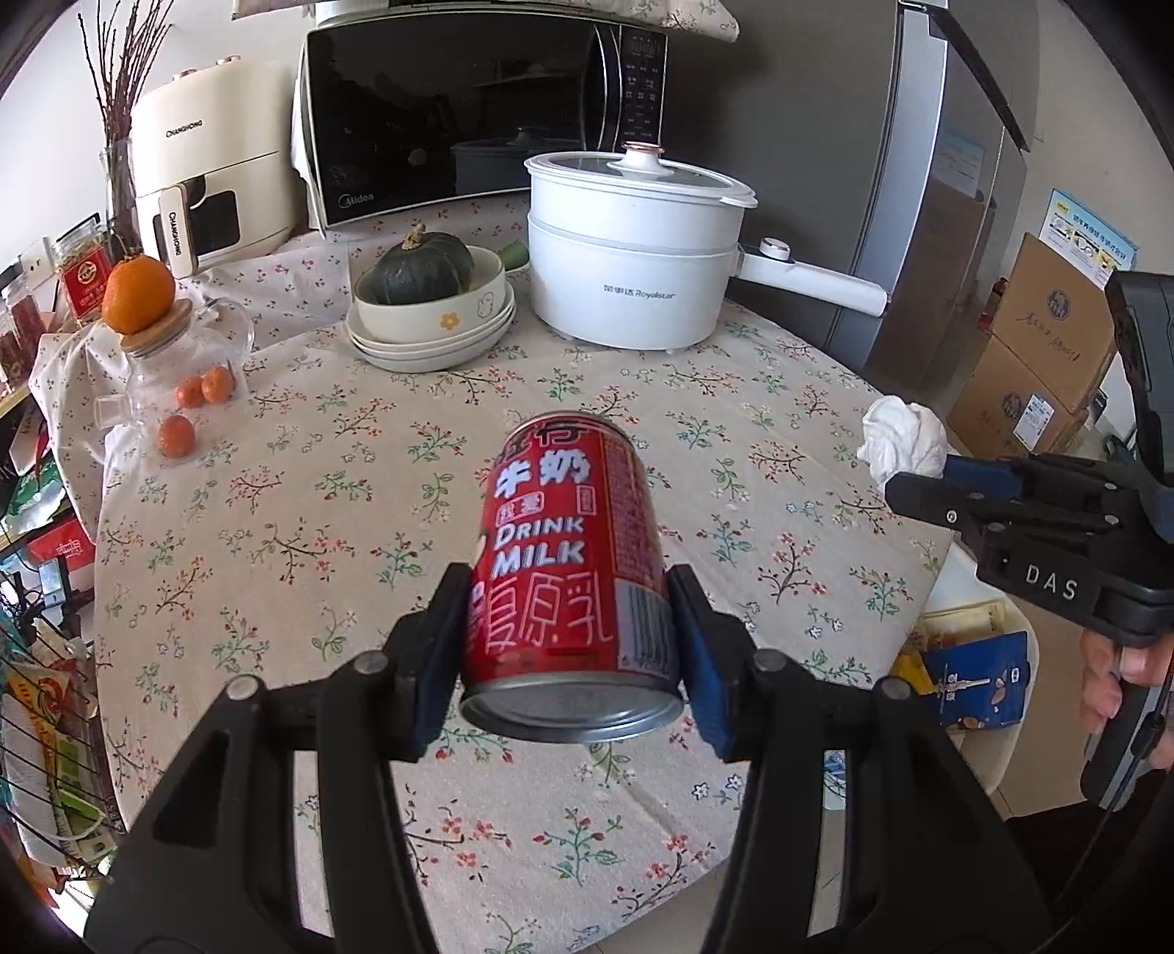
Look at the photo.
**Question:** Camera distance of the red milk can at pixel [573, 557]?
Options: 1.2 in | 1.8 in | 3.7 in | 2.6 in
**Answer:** 3.7 in

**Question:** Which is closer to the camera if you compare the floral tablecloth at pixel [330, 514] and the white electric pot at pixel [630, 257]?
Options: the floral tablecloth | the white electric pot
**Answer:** the floral tablecloth

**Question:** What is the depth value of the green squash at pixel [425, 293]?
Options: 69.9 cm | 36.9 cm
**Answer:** 36.9 cm

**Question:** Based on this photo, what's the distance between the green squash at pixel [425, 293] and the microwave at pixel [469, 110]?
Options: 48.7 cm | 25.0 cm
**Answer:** 25.0 cm

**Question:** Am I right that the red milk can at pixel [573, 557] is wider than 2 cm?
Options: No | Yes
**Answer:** Yes

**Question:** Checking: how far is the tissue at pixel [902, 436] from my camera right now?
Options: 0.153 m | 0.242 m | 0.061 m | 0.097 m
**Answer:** 0.153 m

